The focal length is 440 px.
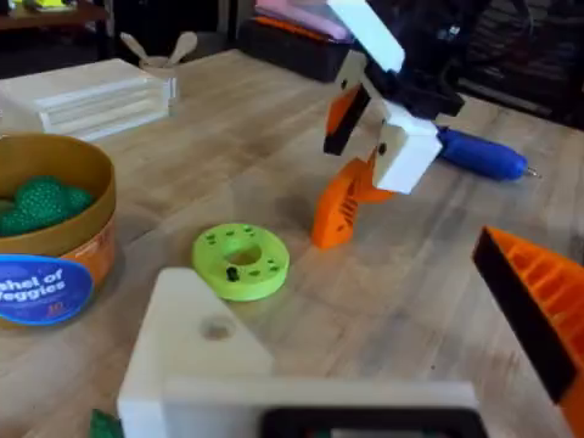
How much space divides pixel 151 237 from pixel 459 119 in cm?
61.8

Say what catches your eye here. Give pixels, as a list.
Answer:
- bare white holder (205,347)

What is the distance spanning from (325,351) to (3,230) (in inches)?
9.66

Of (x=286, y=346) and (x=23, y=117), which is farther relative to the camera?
(x=23, y=117)

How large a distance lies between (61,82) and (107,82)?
0.192 ft

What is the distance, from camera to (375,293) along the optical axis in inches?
16.27

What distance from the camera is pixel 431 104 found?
352 millimetres

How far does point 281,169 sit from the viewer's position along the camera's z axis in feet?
1.90

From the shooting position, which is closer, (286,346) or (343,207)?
(286,346)

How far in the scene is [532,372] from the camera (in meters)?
0.37

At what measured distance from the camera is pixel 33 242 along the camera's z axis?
267 millimetres

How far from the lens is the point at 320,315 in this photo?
38.0 cm

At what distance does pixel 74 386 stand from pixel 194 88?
58.2cm

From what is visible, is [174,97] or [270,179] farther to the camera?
[174,97]

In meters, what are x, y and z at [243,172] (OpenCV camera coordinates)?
(-0.061, -0.059, 0.560)

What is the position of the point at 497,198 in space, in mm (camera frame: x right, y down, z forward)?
(268, -26, 594)

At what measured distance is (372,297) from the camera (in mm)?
408

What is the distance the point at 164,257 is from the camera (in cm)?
41.2
